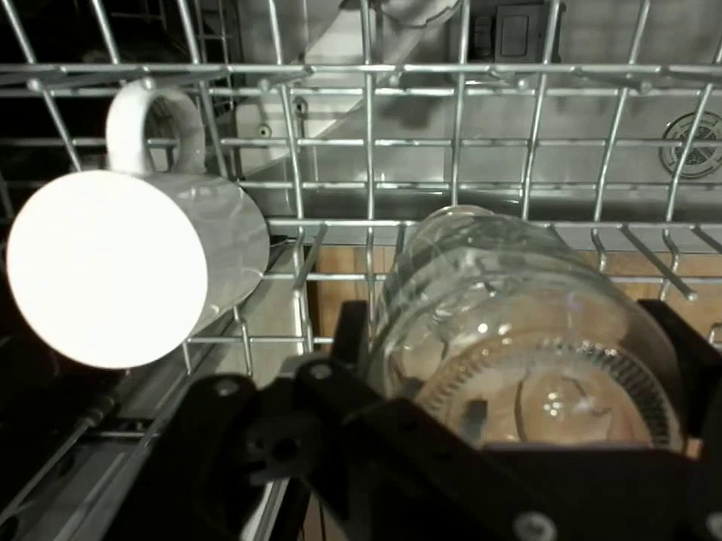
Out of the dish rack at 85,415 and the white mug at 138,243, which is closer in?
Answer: Looks like the white mug.
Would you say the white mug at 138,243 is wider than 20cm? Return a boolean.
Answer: false
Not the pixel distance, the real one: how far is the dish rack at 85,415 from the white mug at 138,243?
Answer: About 16.2cm apart.
